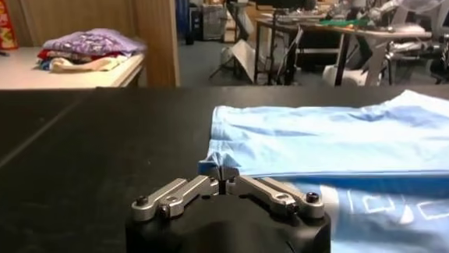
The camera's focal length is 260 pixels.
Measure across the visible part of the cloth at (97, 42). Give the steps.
Actual span: about 32.3 cm
Opposite edges: (45, 42), (140, 42)
Apparent span = 140 - 45 = 95 px
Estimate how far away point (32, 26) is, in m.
1.171
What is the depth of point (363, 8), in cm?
248.1
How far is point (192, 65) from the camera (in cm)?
398.7
